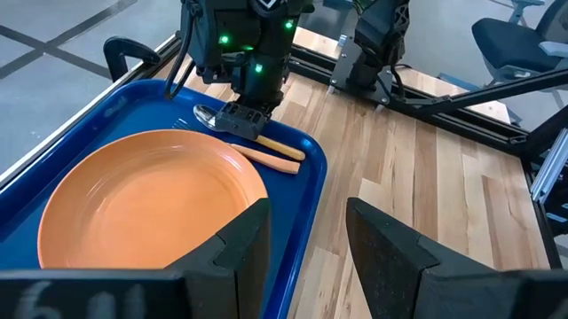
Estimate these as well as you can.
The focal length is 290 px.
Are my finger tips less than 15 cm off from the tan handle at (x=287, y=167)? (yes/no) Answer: No
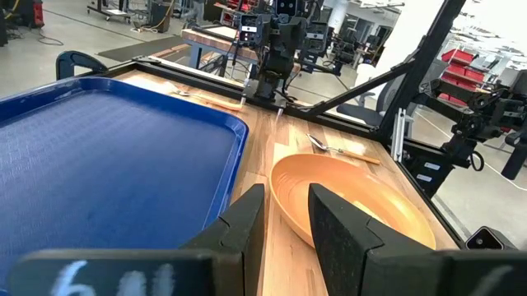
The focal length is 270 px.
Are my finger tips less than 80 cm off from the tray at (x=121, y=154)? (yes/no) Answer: Yes
